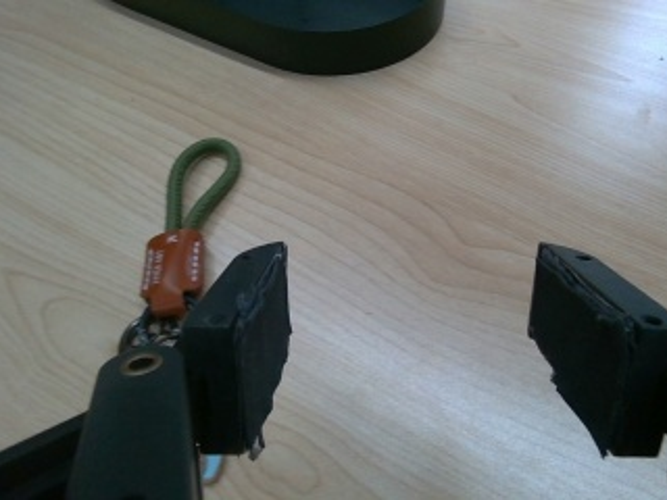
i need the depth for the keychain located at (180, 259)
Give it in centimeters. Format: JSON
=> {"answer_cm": 20.2}
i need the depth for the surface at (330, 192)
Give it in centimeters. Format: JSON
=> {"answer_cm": 23.2}
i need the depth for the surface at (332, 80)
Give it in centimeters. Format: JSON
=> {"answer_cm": 27.9}
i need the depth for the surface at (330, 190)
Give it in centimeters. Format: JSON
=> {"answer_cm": 23.3}
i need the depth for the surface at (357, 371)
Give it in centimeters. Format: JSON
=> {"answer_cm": 18.1}
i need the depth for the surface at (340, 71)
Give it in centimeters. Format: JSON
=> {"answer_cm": 27.9}
